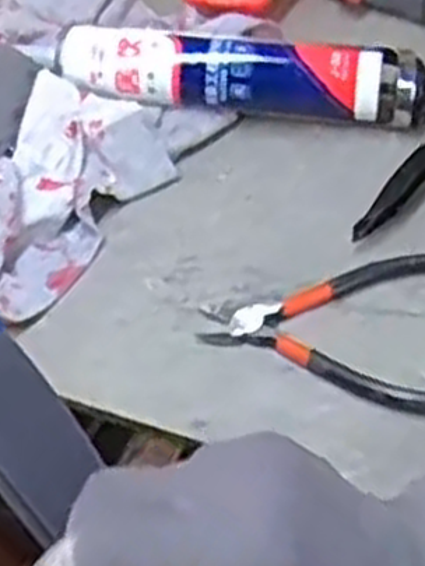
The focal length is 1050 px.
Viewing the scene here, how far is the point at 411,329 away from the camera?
1.967ft

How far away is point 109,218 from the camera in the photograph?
70.0 centimetres

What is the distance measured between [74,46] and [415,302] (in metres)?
0.309

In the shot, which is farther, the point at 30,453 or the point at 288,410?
the point at 288,410

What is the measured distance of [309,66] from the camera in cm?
71.9

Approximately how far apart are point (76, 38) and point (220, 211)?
0.172 metres

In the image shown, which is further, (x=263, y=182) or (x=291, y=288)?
(x=263, y=182)

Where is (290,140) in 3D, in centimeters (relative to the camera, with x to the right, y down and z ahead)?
(5.5, -10.1, 73.9)

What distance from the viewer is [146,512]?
30.2 cm

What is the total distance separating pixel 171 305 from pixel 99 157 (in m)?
0.136

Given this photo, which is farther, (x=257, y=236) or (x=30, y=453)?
(x=257, y=236)

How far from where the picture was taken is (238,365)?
59.7cm

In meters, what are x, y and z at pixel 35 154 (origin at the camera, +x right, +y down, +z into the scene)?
(-0.118, -0.085, 0.699)

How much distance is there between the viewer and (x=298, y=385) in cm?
58.1

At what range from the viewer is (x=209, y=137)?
0.743 metres

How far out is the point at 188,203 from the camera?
702 millimetres

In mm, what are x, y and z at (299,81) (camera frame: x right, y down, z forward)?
(61, -140, 726)

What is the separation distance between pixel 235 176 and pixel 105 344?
0.540 feet

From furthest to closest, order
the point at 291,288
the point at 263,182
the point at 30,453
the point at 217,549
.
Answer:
the point at 263,182 → the point at 291,288 → the point at 30,453 → the point at 217,549

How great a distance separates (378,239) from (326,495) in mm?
347

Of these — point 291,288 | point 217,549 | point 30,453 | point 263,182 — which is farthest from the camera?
point 263,182

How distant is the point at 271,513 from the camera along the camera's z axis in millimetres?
305

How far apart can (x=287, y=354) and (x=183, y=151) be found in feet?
0.663
